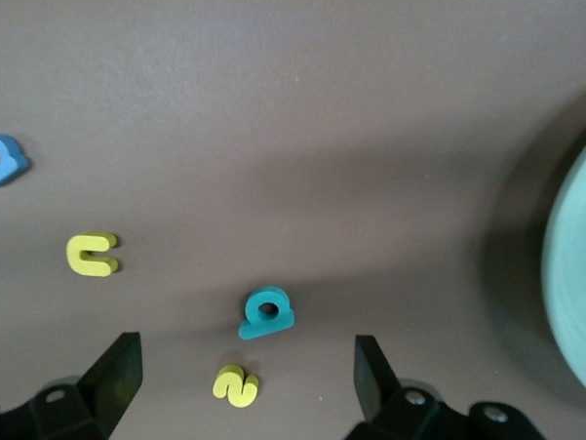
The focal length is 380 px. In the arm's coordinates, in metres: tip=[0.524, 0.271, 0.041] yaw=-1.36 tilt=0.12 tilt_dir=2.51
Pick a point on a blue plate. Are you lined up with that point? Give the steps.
Blue plate: at (565, 235)
Going straight down, the gripper lands at: (261, 305)
Offset right in the picture ≈ 0.138 m
Offset up in the picture ≈ 0.044 m
Picture right, in the arm's axes = (cos(yaw), sin(yaw)) = (cos(-1.36), sin(-1.36)) = (0.209, -0.978)
Picture up, in the arm's axes = (-sin(yaw), cos(yaw)) = (0.978, 0.209)
Move = offset right × picture right + offset up × picture up = 0.138 × (0.209, -0.978) + 0.044 × (0.978, 0.209) = (0.072, -0.126) m
Target = tip + move = (0.524, 0.271) + (0.072, -0.126) = (0.596, 0.145) m
Distance to move = √(0.072² + (-0.126)²) = 0.145 m
Lined up (within 0.02 m)? 0.145 ≥ 0.02, so no
